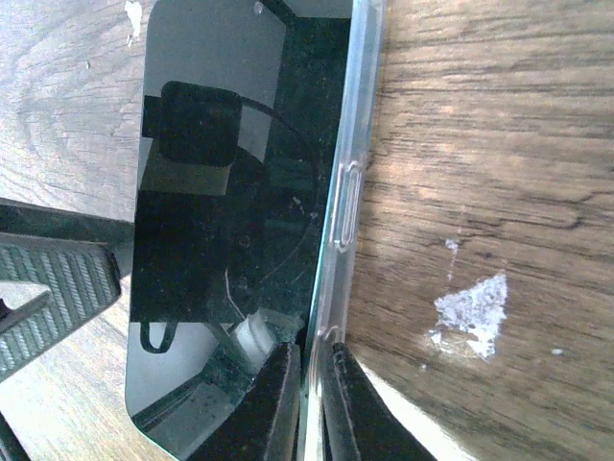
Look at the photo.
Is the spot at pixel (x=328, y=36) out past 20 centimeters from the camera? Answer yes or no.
No.
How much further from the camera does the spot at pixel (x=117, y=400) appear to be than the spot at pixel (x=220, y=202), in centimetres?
9.2 centimeters.
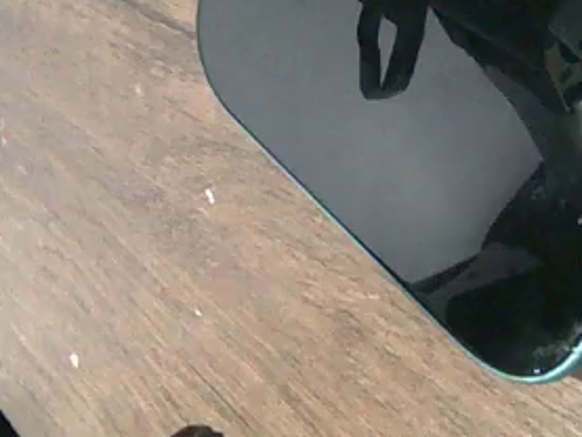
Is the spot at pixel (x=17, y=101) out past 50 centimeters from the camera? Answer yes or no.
No.
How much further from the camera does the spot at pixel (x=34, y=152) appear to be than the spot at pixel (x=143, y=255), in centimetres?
4.0 centimeters.
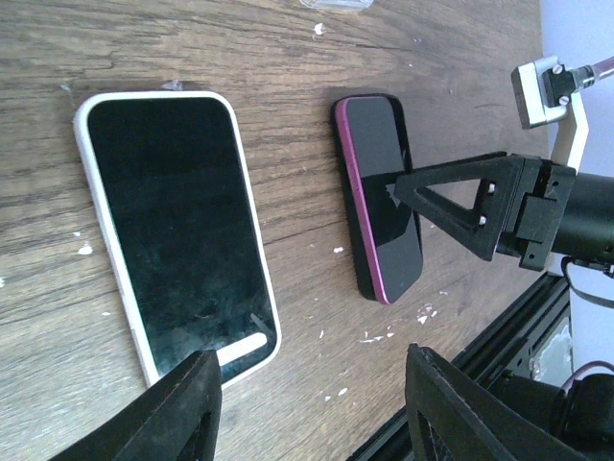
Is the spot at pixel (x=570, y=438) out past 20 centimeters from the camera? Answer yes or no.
Yes.
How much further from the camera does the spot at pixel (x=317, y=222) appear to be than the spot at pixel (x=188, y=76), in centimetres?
6.2 centimeters.
